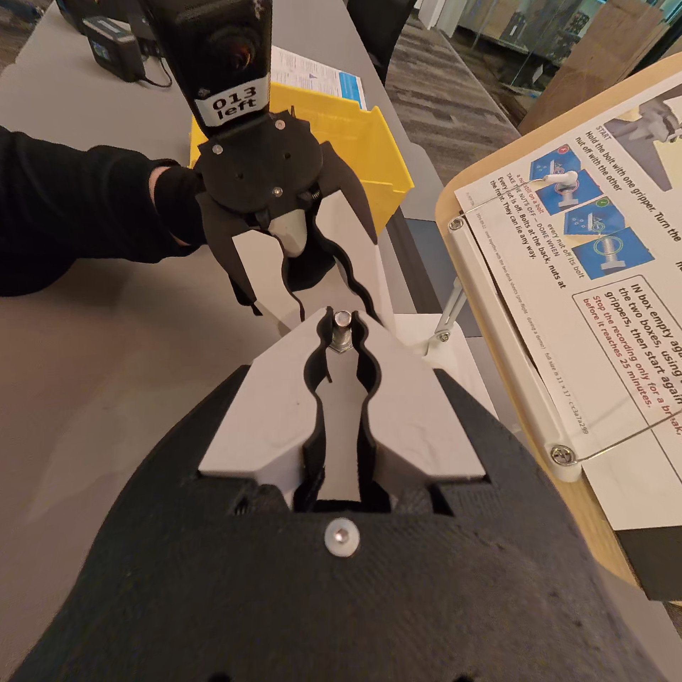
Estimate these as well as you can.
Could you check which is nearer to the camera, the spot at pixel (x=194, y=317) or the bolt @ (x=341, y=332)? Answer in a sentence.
For the spot at pixel (x=194, y=317) versus the bolt @ (x=341, y=332), closer to the camera is the bolt @ (x=341, y=332).

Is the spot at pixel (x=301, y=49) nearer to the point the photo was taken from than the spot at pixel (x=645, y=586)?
No.

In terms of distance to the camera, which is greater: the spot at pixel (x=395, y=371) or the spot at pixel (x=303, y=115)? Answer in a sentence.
Between the spot at pixel (x=395, y=371) and the spot at pixel (x=303, y=115), the object deeper in the scene is the spot at pixel (x=303, y=115).

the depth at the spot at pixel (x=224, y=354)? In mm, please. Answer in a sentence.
In camera coordinates, the spot at pixel (x=224, y=354) has a depth of 324mm.

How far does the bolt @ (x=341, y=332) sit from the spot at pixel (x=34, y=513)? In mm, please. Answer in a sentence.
The direct distance between the spot at pixel (x=34, y=513) and the bolt @ (x=341, y=332) works out to 289mm.

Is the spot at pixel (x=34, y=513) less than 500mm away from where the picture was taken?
Yes.

